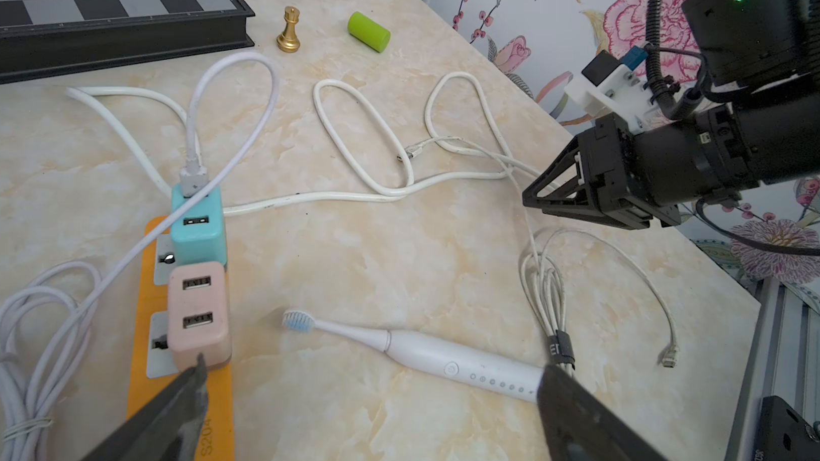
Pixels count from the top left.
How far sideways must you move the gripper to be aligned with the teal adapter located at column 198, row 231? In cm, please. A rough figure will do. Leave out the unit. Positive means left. 9
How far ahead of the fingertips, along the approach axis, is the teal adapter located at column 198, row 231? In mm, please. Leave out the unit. 92
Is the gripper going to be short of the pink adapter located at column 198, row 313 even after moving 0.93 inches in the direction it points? yes
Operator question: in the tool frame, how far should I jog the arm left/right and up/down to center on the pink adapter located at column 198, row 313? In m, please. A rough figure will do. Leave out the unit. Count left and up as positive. (0.08, -0.03)
